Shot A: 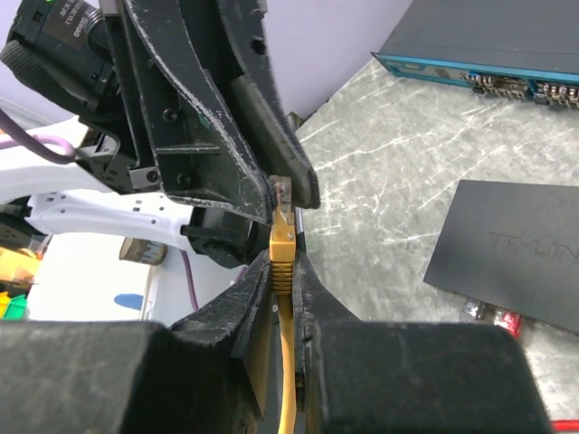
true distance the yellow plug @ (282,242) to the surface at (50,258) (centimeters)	255.3
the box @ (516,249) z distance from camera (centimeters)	26.4
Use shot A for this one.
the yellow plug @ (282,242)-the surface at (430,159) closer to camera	yellow plug @ (282,242)
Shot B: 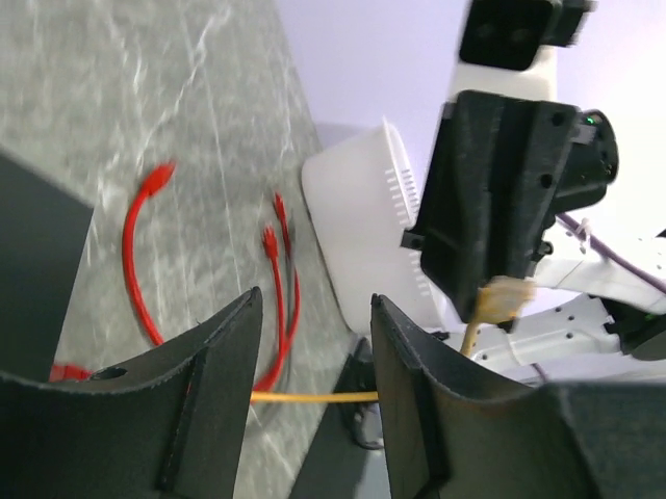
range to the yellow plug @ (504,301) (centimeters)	15.1
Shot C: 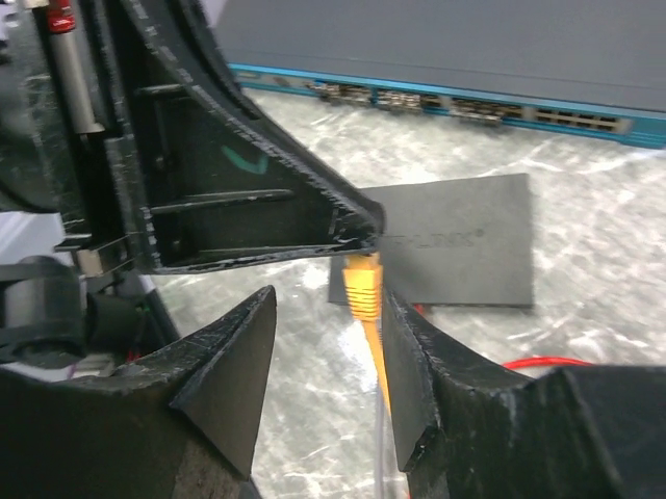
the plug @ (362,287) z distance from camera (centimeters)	16.4
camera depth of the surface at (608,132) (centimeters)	30.3
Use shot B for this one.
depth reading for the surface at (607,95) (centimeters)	69.7
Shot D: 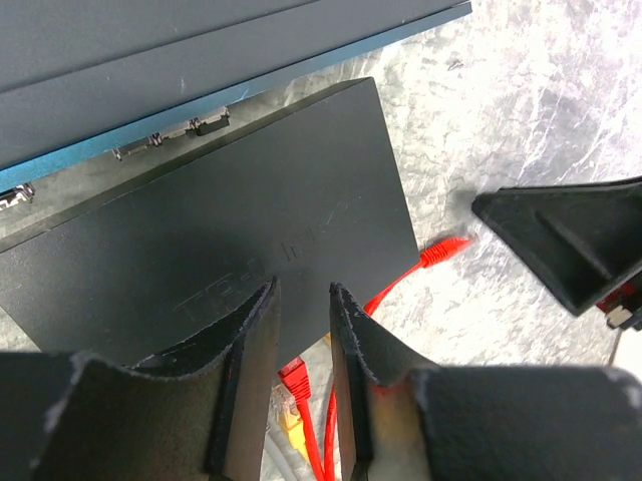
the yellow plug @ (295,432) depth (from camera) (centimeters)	19.8
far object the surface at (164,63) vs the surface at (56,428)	surface at (164,63)
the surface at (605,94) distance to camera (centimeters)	33.2
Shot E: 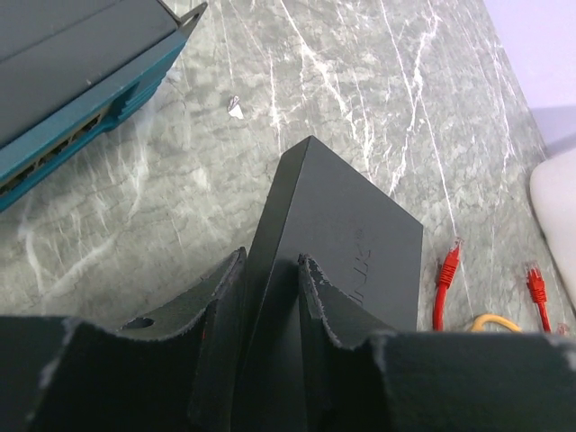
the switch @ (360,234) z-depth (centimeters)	17.6
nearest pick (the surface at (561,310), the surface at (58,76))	surface at (58,76)
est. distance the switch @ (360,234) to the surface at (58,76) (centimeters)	13.6
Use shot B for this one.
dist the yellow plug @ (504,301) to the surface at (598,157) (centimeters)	18.8
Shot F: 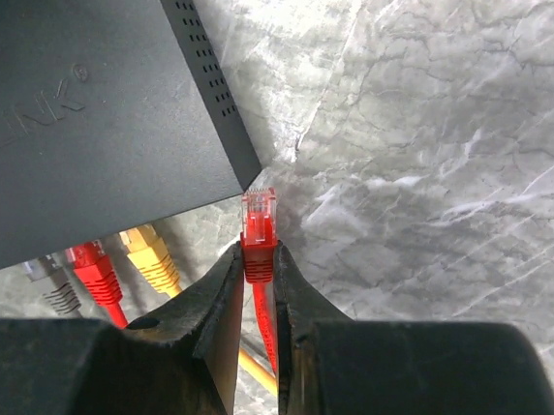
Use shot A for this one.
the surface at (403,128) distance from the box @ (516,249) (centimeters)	22.2
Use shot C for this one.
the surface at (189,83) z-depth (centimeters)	12.8
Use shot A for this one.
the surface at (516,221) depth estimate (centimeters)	27.1
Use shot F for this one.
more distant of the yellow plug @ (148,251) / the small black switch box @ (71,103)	yellow plug
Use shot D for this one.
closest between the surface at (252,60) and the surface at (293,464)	surface at (252,60)
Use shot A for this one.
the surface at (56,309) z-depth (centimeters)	195.2
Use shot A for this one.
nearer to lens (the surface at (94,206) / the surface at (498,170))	surface at (498,170)
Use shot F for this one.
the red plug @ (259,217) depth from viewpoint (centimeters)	14.5
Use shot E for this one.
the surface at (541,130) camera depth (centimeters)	59.9
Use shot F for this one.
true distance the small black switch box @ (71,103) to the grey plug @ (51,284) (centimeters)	9.6
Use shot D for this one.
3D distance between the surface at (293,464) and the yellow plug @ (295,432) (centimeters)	4.8
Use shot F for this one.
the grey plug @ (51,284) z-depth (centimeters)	17.6
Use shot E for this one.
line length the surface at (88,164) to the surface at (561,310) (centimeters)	50.4
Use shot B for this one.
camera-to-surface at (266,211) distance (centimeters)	48.0
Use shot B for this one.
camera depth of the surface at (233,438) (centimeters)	11.0
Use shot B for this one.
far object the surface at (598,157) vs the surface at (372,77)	surface at (372,77)
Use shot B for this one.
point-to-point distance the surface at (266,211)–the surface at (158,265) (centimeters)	20.7
